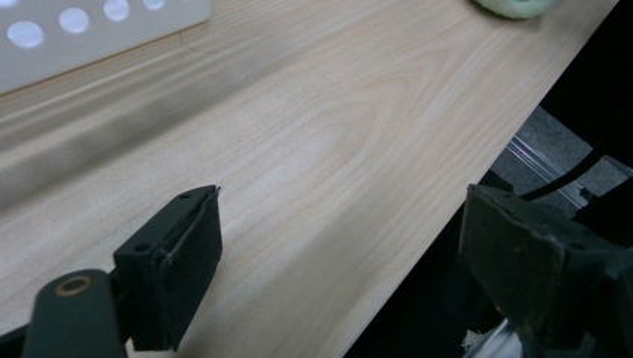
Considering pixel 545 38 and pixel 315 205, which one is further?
pixel 545 38

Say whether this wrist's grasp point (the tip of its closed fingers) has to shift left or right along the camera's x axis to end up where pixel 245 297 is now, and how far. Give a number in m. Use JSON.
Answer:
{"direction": "left", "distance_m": 0.033}

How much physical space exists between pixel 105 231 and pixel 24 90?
0.065 meters

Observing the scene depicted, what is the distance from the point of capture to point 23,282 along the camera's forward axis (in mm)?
93

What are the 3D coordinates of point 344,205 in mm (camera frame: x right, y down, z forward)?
(11, 10, 132)

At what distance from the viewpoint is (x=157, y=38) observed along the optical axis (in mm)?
142

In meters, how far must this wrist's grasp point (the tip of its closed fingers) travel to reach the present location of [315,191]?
0.021

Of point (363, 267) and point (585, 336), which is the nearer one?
point (585, 336)

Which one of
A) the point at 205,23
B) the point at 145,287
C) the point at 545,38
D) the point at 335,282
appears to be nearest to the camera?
the point at 145,287

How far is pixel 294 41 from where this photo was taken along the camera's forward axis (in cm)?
16.9

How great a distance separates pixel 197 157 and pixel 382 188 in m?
0.077

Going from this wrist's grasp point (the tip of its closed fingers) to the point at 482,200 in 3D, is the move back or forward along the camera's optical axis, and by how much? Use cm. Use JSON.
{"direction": "back", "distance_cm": 2.8}

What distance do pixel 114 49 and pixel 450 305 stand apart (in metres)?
0.224

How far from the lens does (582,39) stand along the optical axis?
0.834 feet

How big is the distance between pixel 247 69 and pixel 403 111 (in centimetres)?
8.0

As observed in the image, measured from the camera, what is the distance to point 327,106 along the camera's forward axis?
0.154m

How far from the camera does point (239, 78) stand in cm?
14.8

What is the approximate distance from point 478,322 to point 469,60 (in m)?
0.166

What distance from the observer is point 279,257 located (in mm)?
116

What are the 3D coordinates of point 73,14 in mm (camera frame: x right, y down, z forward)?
(-84, -57, 111)

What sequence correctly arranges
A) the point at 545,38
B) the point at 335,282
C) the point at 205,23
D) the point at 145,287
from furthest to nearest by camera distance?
the point at 545,38
the point at 205,23
the point at 335,282
the point at 145,287

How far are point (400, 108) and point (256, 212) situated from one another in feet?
0.308

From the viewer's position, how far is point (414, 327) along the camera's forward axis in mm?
188

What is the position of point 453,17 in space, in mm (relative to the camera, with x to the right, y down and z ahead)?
(93, -111, 220)

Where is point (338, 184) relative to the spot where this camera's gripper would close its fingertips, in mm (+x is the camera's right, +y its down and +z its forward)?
(-1, -5, 22)

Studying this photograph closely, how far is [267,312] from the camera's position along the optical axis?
0.106m

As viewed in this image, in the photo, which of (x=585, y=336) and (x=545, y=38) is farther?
(x=545, y=38)
